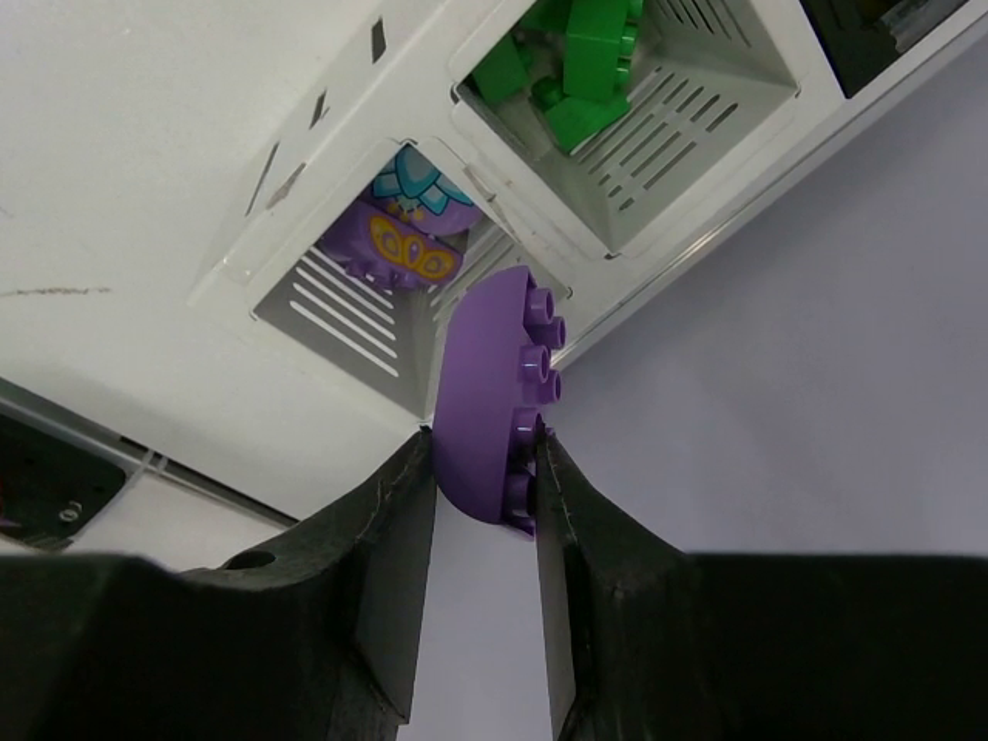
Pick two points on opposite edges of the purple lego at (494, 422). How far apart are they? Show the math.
True span ≈ 6.1 cm
Edges: (479, 519), (519, 267)
Span in the image = √((519 − 479)² + (519 − 267)²) = 255 px
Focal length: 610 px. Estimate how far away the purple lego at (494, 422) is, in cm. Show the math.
Depth = focal length × true span / span in the image = 610 × 6.1 / 255 = 14.6 cm
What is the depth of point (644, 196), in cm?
21.0
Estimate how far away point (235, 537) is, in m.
0.425
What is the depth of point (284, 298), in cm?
20.9
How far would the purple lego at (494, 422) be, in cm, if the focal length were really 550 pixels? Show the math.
Depth = focal length × true span / span in the image = 550 × 6.1 / 255 = 13.2 cm
